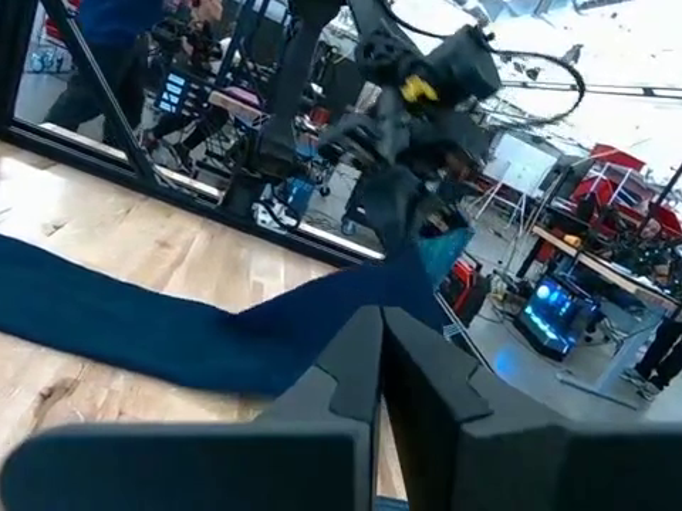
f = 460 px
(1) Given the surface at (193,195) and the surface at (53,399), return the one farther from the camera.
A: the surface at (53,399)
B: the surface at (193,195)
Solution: B
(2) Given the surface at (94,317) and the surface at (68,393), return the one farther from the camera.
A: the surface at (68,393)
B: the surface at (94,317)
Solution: B
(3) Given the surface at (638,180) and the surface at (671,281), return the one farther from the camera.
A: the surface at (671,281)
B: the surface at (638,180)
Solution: B
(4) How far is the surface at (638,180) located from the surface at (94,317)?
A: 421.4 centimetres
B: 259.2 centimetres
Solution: A
